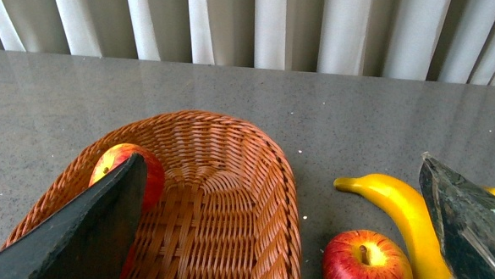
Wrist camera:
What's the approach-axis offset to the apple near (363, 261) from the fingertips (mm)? 97
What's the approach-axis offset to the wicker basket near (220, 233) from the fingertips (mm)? 148
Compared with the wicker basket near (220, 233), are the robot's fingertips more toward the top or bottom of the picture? top
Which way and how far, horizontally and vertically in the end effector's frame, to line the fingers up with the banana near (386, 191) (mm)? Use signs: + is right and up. [146, -215]
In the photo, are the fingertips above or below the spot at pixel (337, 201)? above
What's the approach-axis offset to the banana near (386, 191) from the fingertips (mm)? 196
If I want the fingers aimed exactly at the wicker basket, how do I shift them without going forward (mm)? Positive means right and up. [-38, -224]
